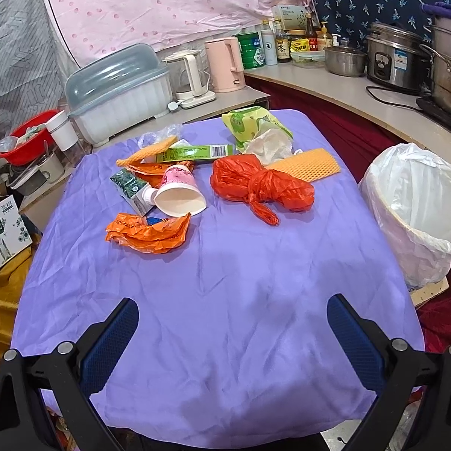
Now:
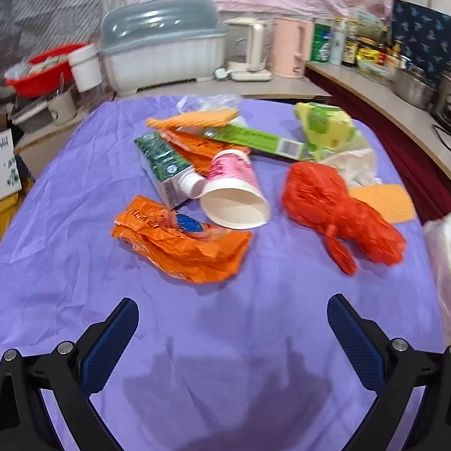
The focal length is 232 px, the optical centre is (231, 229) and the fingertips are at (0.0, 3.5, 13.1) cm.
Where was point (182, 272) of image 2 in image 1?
[149, 247]
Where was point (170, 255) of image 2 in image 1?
[141, 240]
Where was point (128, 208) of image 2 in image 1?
[114, 221]
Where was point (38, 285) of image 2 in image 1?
[61, 291]
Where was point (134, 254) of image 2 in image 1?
[122, 248]
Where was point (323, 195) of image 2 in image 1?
[240, 174]
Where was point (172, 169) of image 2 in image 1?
[135, 188]
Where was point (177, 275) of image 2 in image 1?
[147, 251]
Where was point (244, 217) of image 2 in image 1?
[191, 208]
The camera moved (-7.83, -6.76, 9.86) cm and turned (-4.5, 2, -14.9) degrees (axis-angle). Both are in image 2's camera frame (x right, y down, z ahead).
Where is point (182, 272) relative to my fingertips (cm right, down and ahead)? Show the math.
Same point in image 1: (149, 247)
Lens distortion: small
Without the rotation = (149, 247) rotated by (4.5, -2, 14.9) degrees = (140, 206)
Parallax in y = 206 − 272 = -66 px
Pixels from centre = 206 − 229 = -23 px
Depth = (focal length × move down − pixels from centre × move ahead) ÷ parallax = (232 × (-6.76) − (-23) × 9.86) ÷ (-66) = (-1568.32 − (-226.78)) ÷ (-66) = -1341.54 ÷ (-66) = 20.3 cm
Right of the camera = (x − centre x) × depth ÷ focal length = (182 − 231) × 20.3 ÷ 232 = -4.3 cm
Down from the camera = (y − centre y) × depth ÷ focal length = (272 − 229) × 20.3 ÷ 232 = 3.8 cm
Offset = (right, down, depth) − fingertips = (-4.3, 3.8, 20.3) − (0.0, 3.5, 13.1) = (-4.3, 0.3, 7.2) cm
Is that point where the fingertips would close? no
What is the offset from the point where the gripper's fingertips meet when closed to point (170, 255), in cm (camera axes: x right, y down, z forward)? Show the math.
Same point in image 1: (141, 240)
Lens distortion: small
Without the rotation = (141, 240) rotated by (4.5, -2, 14.9) degrees = (134, 197)
Parallax in y = 197 − 255 = -58 px
Pixels from centre = 197 − 229 = -32 px
Depth = (focal length × move down − pixels from centre × move ahead) ÷ parallax = (232 × (-6.76) − (-32) × 9.86) ÷ (-58) = (-1568.32 − (-315.52)) ÷ (-58) = -1252.8 ÷ (-58) = 21.6 cm
Right of the camera ≈ -5.9 cm
Down from the camera ≈ 2.5 cm
Offset = (right, down, depth) − fingertips = (-5.9, 2.5, 21.6) − (0.0, 3.5, 13.1) = (-5.9, -1.0, 8.5) cm
Is that point where the fingertips would close? no
